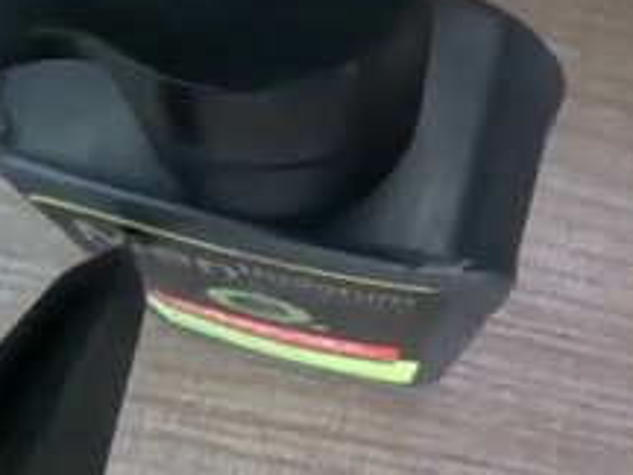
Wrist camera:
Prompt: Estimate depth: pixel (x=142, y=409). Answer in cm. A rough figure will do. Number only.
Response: 22

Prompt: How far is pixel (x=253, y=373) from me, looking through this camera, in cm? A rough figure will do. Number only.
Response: 23

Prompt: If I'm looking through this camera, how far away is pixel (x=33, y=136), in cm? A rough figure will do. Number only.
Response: 13

